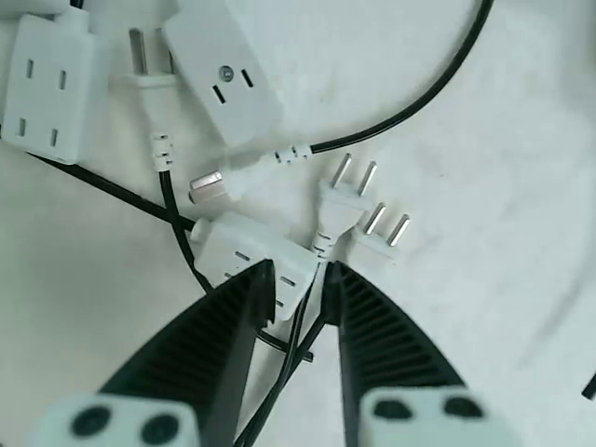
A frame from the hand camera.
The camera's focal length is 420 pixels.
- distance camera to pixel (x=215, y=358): 9 cm.
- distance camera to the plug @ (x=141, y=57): 16 cm.
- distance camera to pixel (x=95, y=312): 21 cm.
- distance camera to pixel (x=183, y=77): 16 cm.
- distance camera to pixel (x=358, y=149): 18 cm.
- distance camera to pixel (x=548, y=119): 18 cm.
